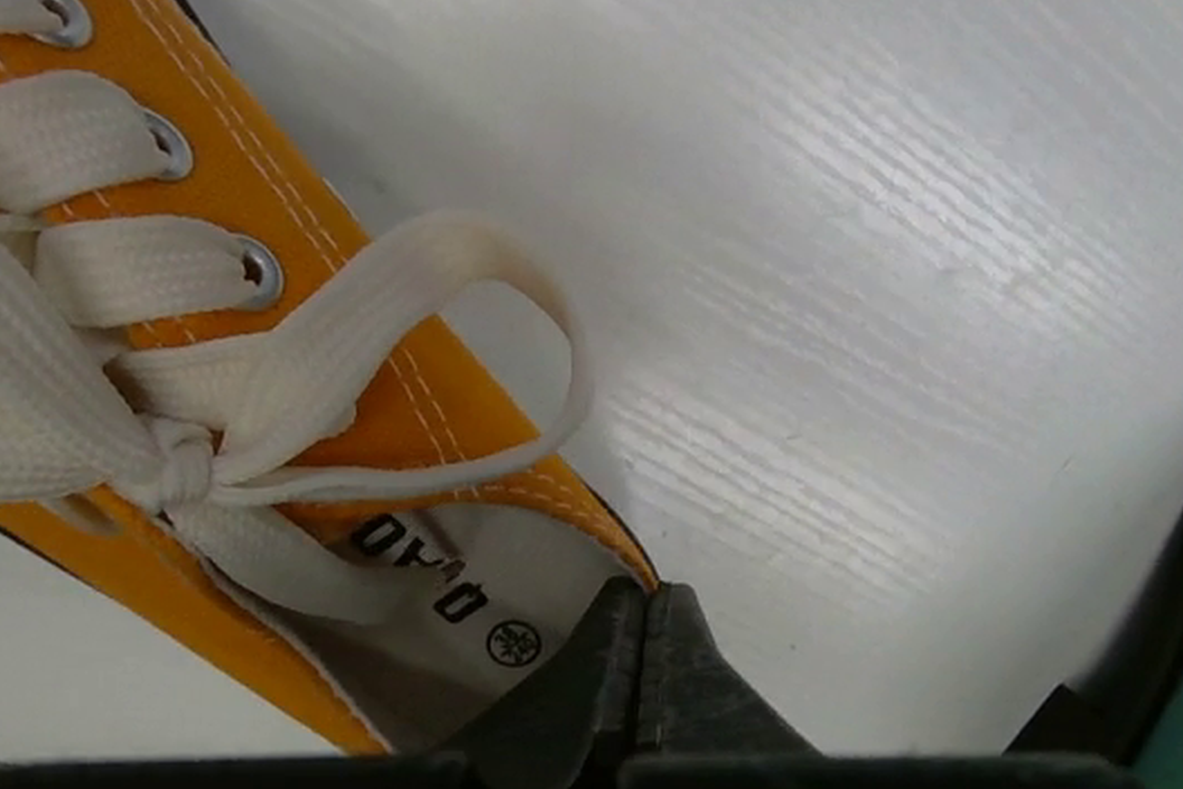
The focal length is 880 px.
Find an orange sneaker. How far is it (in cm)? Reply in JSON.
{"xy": [227, 413], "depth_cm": 11.8}
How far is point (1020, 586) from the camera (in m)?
0.23
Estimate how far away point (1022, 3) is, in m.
0.16
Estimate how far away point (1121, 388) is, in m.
0.21
